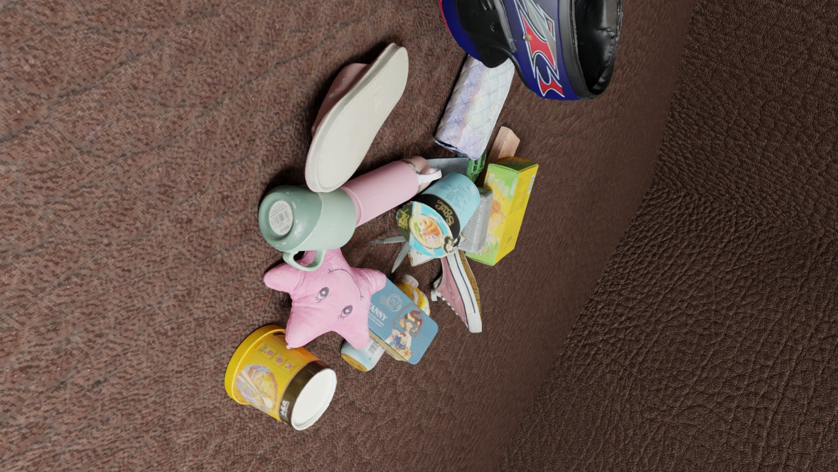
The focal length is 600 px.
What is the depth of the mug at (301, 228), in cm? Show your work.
Edges: (258, 224), (356, 224)
Real size parallel to the image plane ~ 12.6 cm
Size in the image = 356 - 258 = 98 px
Distance = focal length * real size / size in the image = 600 * 12.6 / 98 = 77.1 cm
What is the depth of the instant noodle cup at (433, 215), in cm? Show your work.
Edges: (409, 243), (478, 188)
Real size parallel to the image plane ~ 14.7 cm
Size in the image = sqrt((478 - 409)**2 + (243 - 188)**2) = 88 px
Distance = focal length * real size / size in the image = 600 * 14.7 / 88 = 100.2 cm
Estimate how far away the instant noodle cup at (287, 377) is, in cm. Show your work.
Edges: (234, 352), (331, 401)
Real size parallel to the image plane ~ 15.2 cm
Size in the image = sqrt((331 - 234)**2 + (401 - 352)**2) = 109 px
Distance = focal length * real size / size in the image = 600 * 15.2 / 109 = 83.7 cm
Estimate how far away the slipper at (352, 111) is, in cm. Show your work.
Edges: (398, 45), (310, 189)
Real size parallel to the image plane ~ 22.3 cm
Size in the image = sqrt((398 - 310)**2 + (189 - 45)**2) = 169 px
Distance = focal length * real size / size in the image = 600 * 22.3 / 169 = 79.2 cm
